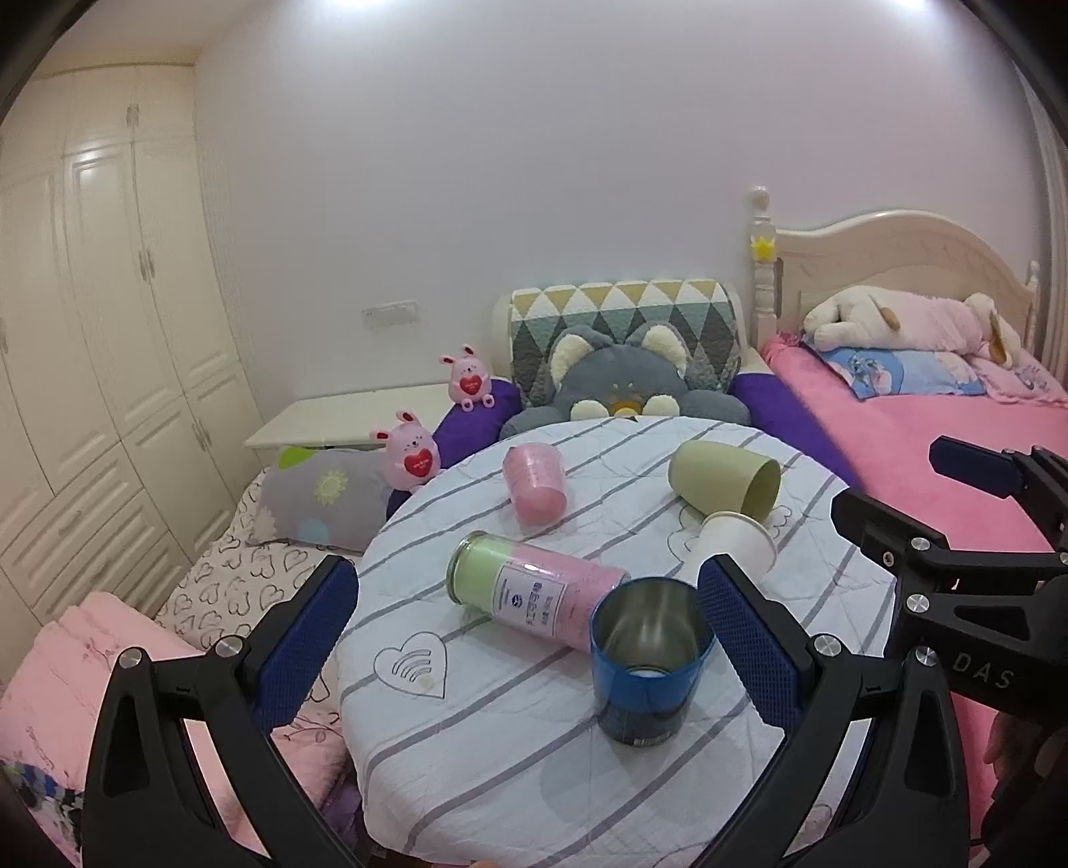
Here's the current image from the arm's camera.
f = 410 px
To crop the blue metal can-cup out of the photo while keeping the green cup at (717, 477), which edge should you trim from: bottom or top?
bottom
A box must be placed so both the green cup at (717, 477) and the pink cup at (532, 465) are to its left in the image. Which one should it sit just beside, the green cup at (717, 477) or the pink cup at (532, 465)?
the green cup
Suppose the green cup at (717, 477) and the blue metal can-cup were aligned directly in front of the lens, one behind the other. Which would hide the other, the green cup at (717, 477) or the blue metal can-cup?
the blue metal can-cup
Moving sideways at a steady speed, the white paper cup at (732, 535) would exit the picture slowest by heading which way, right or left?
left
